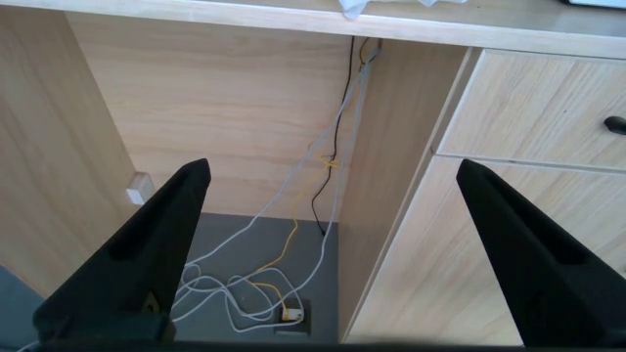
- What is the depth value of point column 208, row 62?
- about 833 millimeters
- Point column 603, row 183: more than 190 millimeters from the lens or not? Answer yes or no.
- yes
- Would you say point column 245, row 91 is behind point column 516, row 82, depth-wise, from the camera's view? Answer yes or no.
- yes
